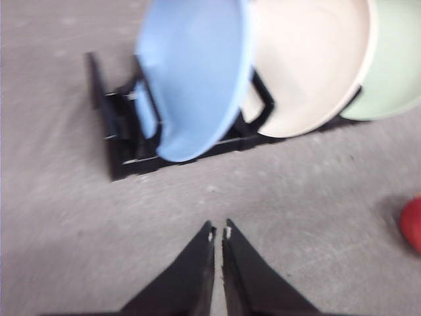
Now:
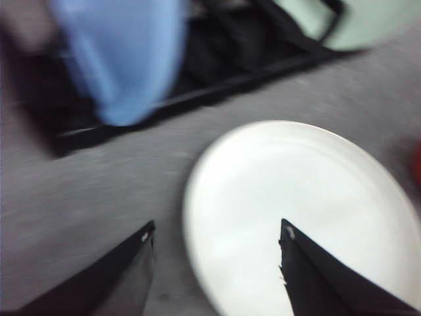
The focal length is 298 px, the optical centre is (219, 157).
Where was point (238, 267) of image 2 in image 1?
hidden
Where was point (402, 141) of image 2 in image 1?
[394, 197]
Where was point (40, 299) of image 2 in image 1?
on the gripper
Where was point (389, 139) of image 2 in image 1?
[382, 194]
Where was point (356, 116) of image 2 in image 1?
[356, 172]
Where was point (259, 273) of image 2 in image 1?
hidden
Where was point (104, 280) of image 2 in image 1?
on the gripper
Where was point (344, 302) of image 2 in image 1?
on the gripper
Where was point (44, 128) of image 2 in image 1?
[116, 156]
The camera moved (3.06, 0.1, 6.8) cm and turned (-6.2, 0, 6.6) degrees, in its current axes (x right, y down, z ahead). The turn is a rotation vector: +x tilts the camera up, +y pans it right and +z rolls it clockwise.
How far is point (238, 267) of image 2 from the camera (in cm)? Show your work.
Match in image 1: hidden, so can't triangulate
Estimated depth: about 24.5 cm
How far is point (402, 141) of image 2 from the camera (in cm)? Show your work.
Match in image 1: (394, 197)
Lens distortion: small
Corrected for the turn = (394, 197) rotated by (6.2, 0, -6.6) degrees = (395, 144)
Shift in x = 395 - 402 = -7 px, too small to triangulate
Estimated depth: about 34.8 cm
